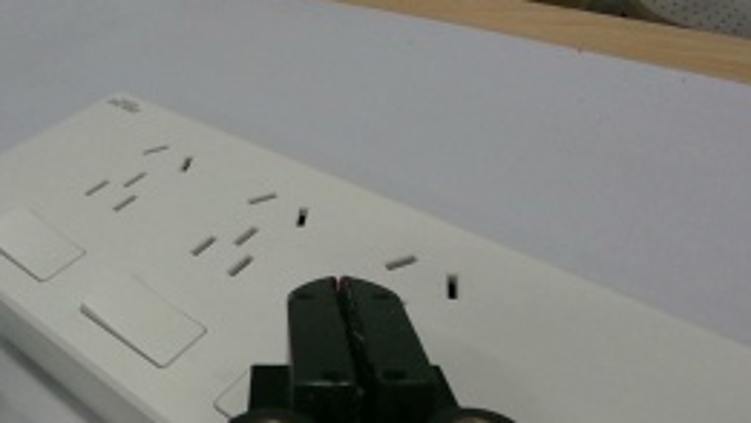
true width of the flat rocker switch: 1.3 cm.
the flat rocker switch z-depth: 14.0 cm.
